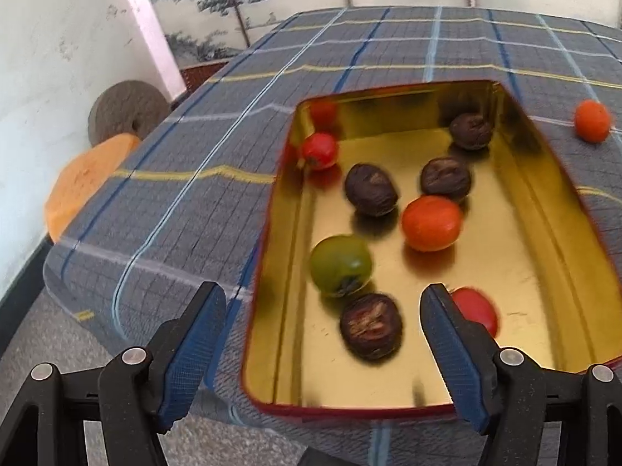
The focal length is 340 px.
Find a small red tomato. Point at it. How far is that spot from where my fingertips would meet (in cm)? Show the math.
Where the fingertips would meet: at (320, 285), depth ≈ 13.1 cm
Small red tomato: at (321, 148), depth ≈ 26.7 cm
Ahead = object depth - fingertip depth = 26.7 - 13.1 = 13.6 cm
Right of the fingertips ≈ 0.0 cm
Down from the fingertips ≈ -7.3 cm
Straight-line distance = √(ahead² + right² + down²) = √(13.6² + 0.0² + (-7.3)²) = 15.4 cm
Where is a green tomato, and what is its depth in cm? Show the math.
Position in the image: (339, 261)
Edges: (310, 273), (371, 258)
Span in pixels = √((371 - 310)² + (273 - 258)²) = 63 px
Actual span ≈ 3.4 cm
Distance = focal length · actual span / span in pixels = 340 · 3.4 / 63 = 18.3 cm
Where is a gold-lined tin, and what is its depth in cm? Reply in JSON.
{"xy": [528, 246], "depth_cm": 19.1}
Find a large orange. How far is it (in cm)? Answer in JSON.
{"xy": [429, 220], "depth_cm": 18.9}
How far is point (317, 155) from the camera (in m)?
0.27
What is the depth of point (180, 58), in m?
1.58
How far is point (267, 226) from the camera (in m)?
0.18
